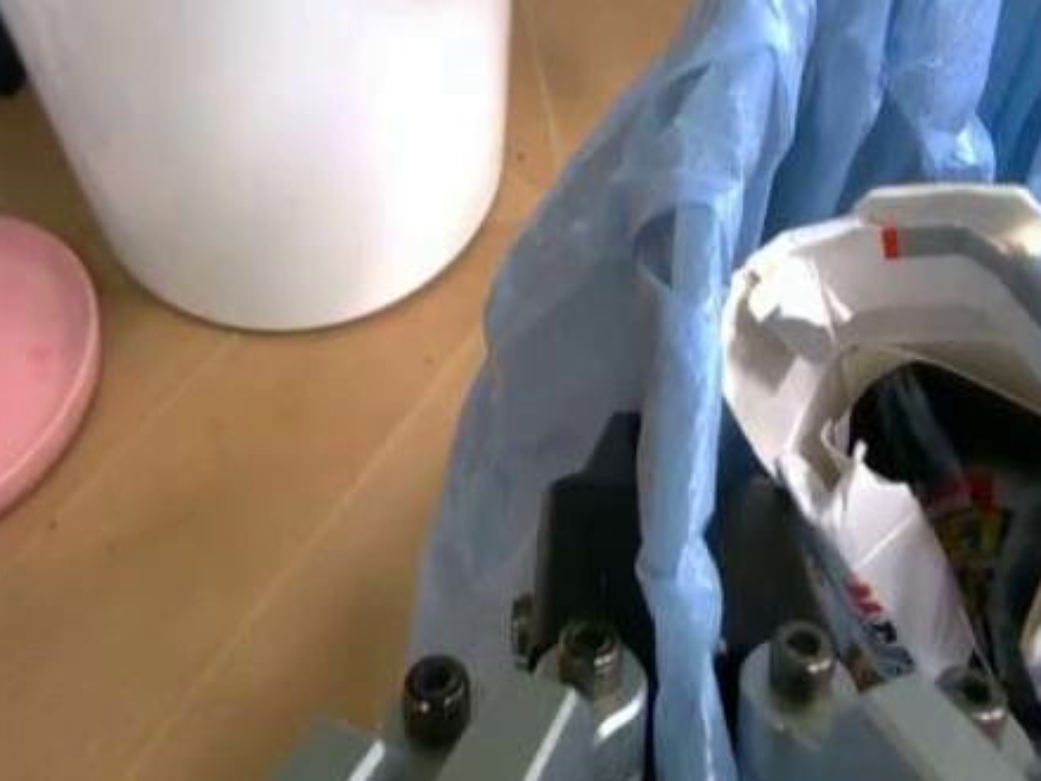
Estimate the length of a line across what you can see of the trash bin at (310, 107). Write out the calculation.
Physical size ≈ 30.5 cm
Endpoints: (46, 107), (502, 107)
Size in pixels = 502 − 46 = 456 px
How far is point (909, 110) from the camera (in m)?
0.158
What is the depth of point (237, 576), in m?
0.499
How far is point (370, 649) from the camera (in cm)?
48.7
